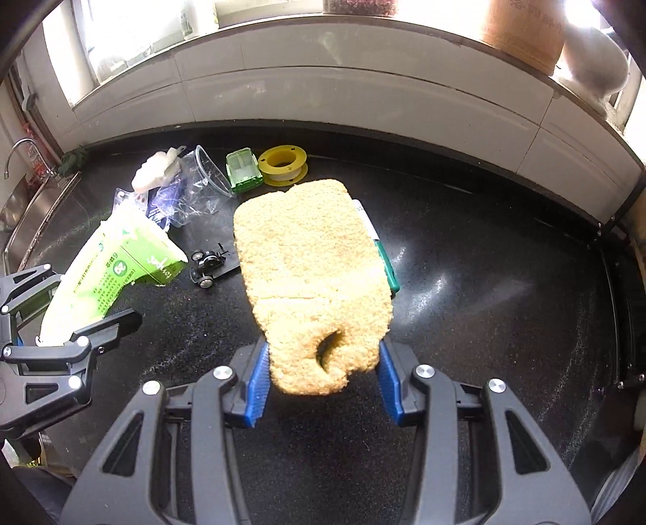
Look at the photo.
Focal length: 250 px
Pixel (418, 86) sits 183 mm from the camera.
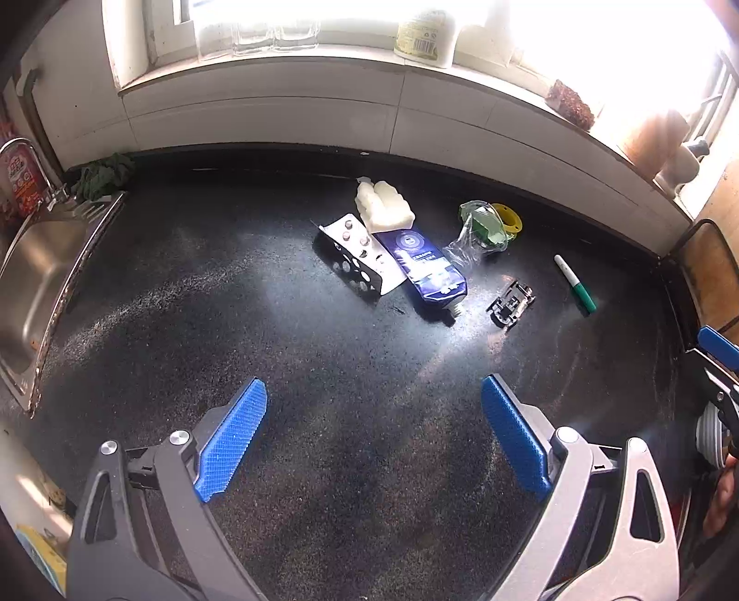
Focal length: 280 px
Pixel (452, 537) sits 176 mm from the camera.
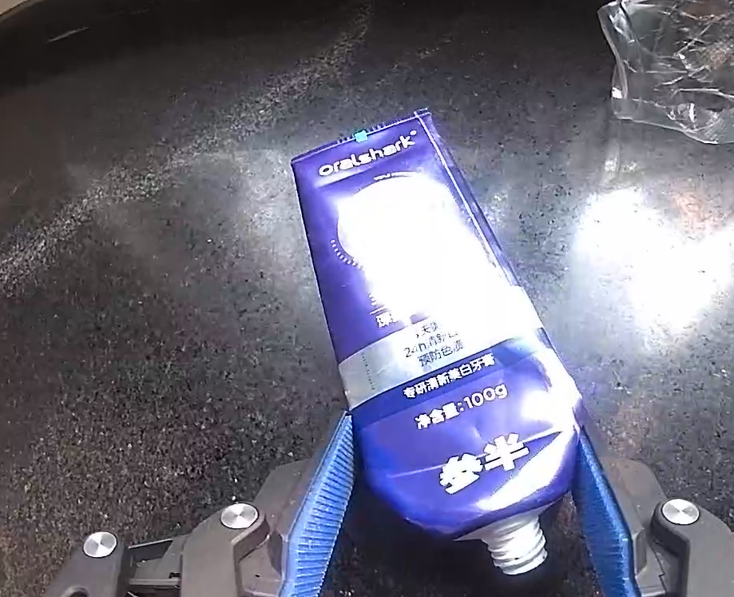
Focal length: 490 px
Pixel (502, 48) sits 191 mm from the camera.
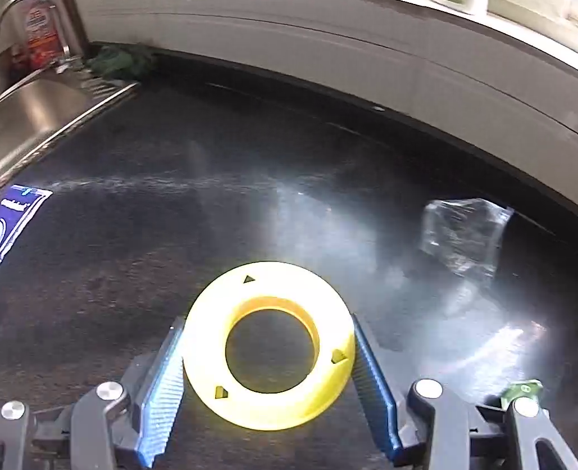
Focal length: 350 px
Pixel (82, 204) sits 342 mm from the camera.
